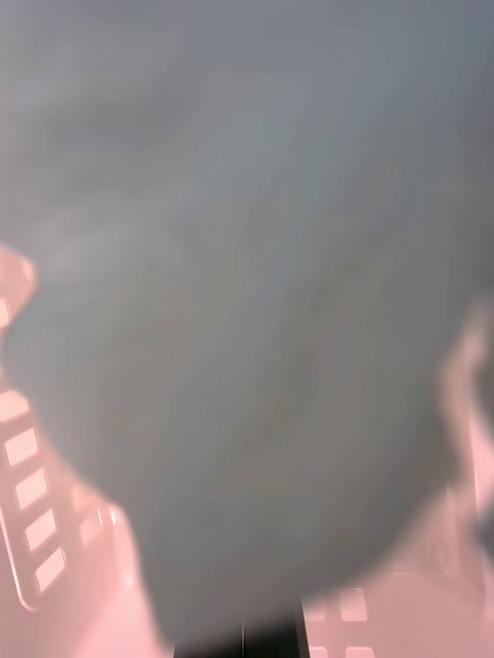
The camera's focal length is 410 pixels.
Could you tell me how far apart the spot at (121, 624) and the spot at (391, 615) really are?
A) 26.5 centimetres B) 17.1 centimetres C) 41.1 centimetres D) 63.9 centimetres
B)
Camera-to-spot at (15, 505) range?
A) 10.7 centimetres B) 15.1 centimetres C) 21.5 centimetres
C)
What's the depth of the spot at (320, 649) in this frame?
A) 11.5 centimetres B) 45.1 centimetres C) 22.8 centimetres
C)
Is the spot at (117, 516) more in the foreground than the spot at (47, 527)?
A) No B) Yes
A)
For this image, determine the depth of the spot at (468, 574).
A) 36.0 centimetres B) 53.1 centimetres C) 24.3 centimetres D) 16.5 centimetres
C)
How much distance separates the camera from the spot at (391, 615)?
A) 41.1 centimetres B) 122.4 centimetres C) 70.9 centimetres D) 23.8 centimetres
D)
